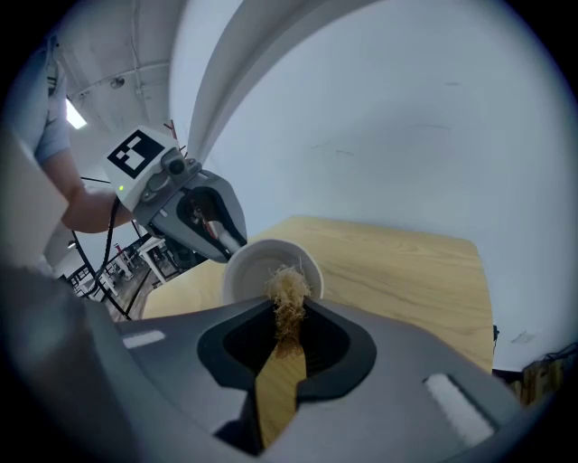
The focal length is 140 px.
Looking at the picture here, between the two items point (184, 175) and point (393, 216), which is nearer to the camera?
point (184, 175)

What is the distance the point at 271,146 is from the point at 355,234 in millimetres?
468

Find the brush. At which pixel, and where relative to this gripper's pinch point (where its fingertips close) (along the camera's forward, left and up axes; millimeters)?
[289,303], offset (-13, -6, -3)

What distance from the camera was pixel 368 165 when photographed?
1.002 ft

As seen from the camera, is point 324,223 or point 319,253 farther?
point 324,223

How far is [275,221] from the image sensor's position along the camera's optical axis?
76.4 centimetres

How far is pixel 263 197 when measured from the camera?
0.744 metres

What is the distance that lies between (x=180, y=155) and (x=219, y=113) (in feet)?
2.942

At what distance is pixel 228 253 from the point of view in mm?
145

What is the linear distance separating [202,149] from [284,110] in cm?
124.1

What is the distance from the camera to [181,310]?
0.240m

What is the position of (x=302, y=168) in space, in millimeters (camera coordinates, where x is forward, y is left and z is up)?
(462, -39, 213)

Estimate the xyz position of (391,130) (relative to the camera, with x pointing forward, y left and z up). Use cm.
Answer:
(22.4, -22.5, 21.9)

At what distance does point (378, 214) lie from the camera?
0.347 metres

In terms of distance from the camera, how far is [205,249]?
0.444 ft

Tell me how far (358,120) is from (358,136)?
0.127 feet

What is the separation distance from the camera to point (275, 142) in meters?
0.486

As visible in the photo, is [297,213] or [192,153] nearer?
[297,213]
